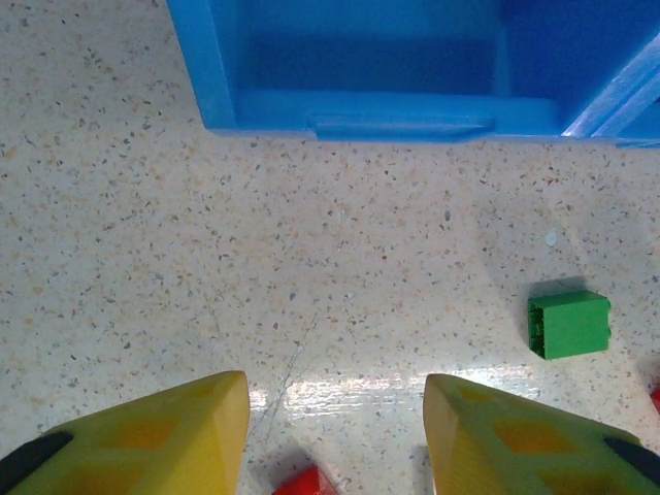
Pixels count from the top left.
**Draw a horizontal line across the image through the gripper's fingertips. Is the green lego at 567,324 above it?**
yes

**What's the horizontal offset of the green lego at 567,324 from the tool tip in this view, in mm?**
128mm right

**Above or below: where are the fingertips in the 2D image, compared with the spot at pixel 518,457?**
above

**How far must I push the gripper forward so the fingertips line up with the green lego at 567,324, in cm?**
11.1cm

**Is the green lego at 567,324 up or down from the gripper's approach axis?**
down

